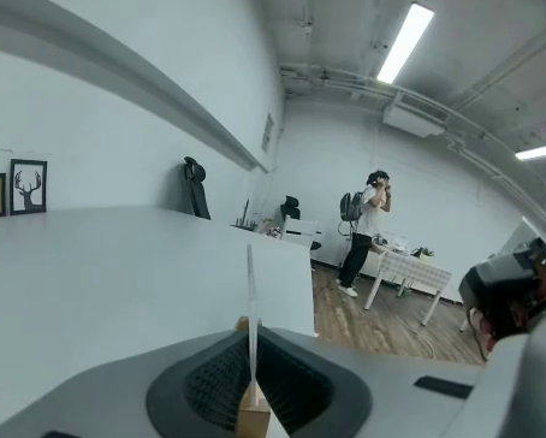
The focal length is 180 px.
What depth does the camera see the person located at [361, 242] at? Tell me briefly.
It's 2.14m away.

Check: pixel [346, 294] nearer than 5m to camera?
Yes

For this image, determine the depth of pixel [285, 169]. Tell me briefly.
Somewhere near 3.03m.

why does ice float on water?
Ice is less dense than liquid water because its molecules spread out as it freezes.

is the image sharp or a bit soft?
A bit soft

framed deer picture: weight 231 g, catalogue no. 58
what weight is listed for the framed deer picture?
231 g

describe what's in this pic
A tilted wide-angle view from a gripper over a white surface, with someone standing by a table in a white-walled room.

